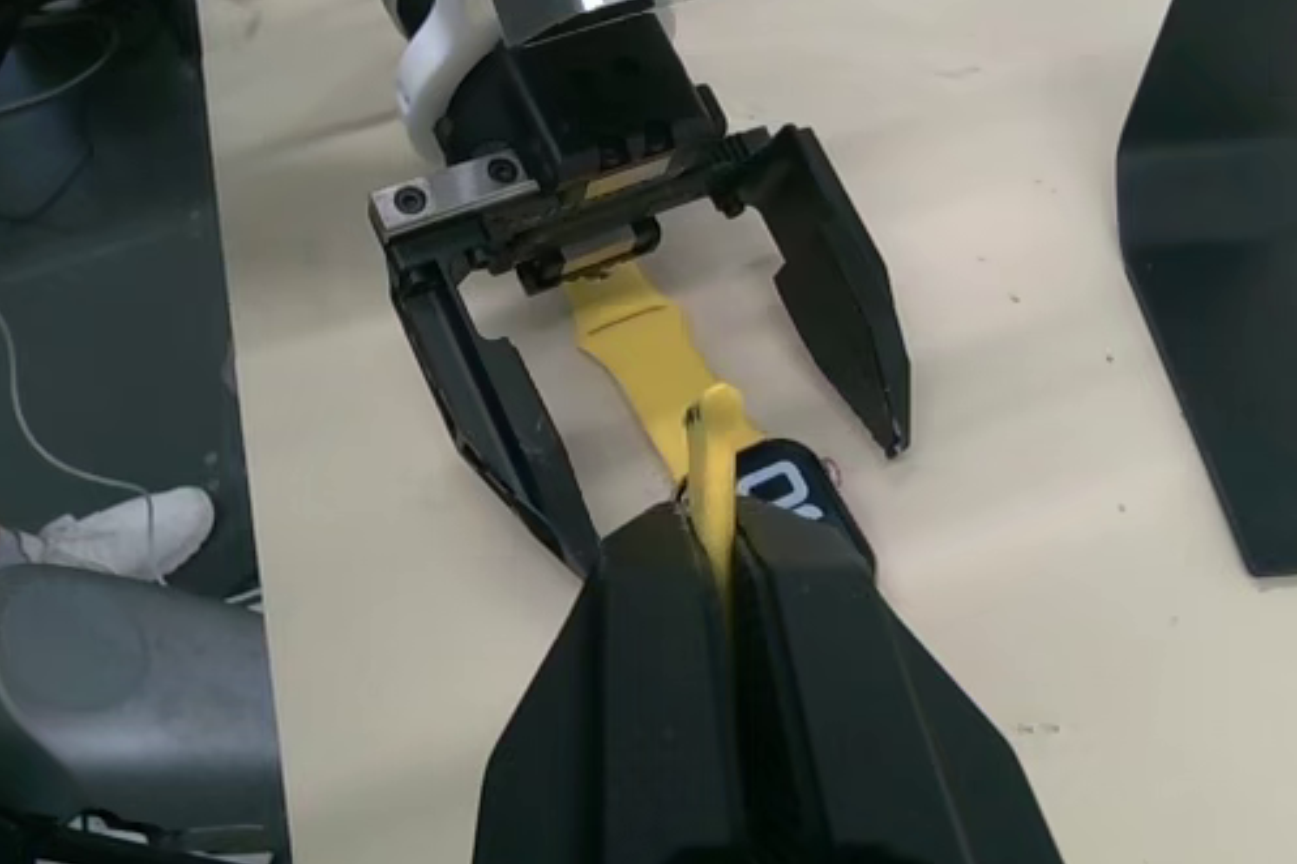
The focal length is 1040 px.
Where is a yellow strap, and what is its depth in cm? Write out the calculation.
Pixel: (632, 327)
Endpoints: (618, 387), (690, 335)
Span in the image = sqrt((690 - 618)^2 + (387 - 335)^2) = 89 px
Actual span: about 2.2 cm
Distance = focal length * actual span / span in the image = 1040 * 2.2 / 89 = 25.7 cm
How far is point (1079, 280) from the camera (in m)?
0.257
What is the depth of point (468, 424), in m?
0.207
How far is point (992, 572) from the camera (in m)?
0.210
